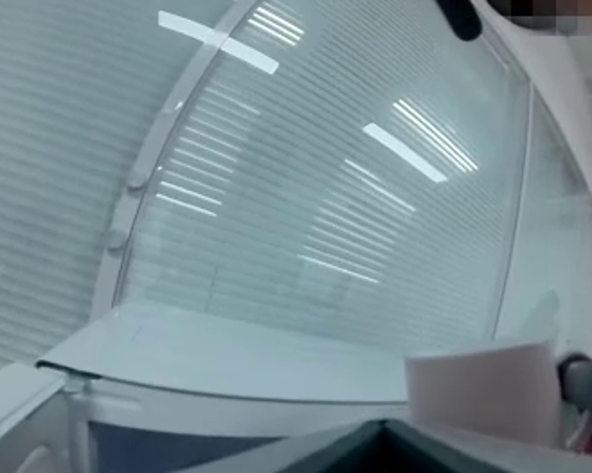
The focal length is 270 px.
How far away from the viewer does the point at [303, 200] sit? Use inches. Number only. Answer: 25.5
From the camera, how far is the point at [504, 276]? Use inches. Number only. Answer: 35.2
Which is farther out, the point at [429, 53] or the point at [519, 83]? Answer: point at [519, 83]
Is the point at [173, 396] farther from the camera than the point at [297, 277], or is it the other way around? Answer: point at [297, 277]
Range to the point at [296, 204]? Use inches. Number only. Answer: 25.3
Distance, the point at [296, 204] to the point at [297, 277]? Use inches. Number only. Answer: 6.7
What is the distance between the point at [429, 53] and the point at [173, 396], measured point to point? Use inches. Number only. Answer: 46.1
